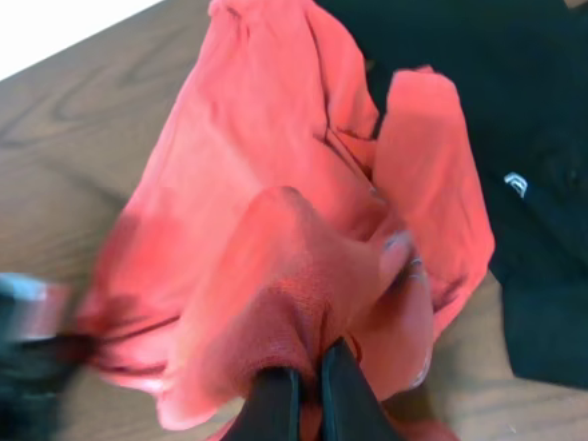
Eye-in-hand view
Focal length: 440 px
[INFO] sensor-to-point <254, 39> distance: 45.5 centimetres
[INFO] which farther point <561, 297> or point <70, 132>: point <70, 132>
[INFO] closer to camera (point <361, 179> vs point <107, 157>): point <361, 179>
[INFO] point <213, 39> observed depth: 46.7 centimetres
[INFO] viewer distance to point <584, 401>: 32.4 centimetres
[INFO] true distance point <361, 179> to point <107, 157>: 31.4 centimetres
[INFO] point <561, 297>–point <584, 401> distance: 7.9 centimetres
